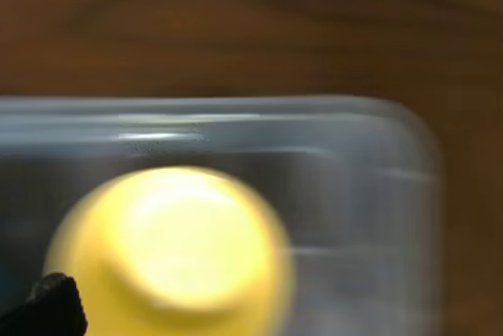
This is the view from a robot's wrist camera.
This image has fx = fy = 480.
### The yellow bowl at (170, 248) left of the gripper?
Yep.

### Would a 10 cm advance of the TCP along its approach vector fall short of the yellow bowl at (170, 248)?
Yep.

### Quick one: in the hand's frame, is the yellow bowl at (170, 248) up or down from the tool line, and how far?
Down 11.7 cm.

